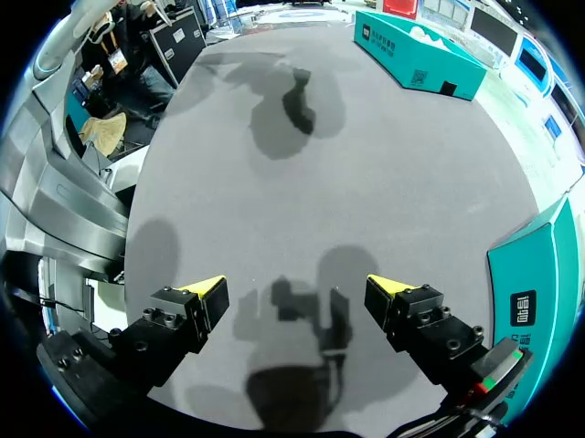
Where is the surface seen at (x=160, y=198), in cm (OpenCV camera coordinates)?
(-23.8, -2.0, 27.9)

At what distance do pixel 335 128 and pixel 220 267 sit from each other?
0.28 m

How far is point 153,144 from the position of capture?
34.0 cm

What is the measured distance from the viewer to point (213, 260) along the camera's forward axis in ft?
0.76

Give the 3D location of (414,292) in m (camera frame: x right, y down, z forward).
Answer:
(0.052, 0.037, 0.068)

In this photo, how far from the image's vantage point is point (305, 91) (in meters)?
0.35

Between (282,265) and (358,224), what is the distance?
10.7 centimetres

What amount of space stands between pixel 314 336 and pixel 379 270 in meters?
0.11

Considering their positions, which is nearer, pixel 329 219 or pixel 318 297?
pixel 318 297

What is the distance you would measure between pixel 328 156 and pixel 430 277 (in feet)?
0.75

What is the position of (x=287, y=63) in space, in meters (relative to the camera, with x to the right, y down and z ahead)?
(-0.025, -0.398, 0.416)

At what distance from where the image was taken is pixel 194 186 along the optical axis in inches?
11.03

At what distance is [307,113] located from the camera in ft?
1.05

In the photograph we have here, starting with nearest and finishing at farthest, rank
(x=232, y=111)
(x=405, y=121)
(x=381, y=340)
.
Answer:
1. (x=381, y=340)
2. (x=405, y=121)
3. (x=232, y=111)

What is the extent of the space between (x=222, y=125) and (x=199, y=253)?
0.793 ft

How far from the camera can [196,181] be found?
0.931 ft

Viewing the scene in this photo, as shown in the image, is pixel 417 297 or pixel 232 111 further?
pixel 232 111

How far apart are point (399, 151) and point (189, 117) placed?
17.25 inches

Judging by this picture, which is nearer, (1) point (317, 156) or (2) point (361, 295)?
(2) point (361, 295)

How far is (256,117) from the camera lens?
1.080 feet

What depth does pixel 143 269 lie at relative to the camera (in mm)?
230

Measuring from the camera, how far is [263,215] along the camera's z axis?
0.25 metres

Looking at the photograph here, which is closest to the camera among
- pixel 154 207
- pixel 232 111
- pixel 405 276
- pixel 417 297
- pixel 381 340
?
pixel 417 297
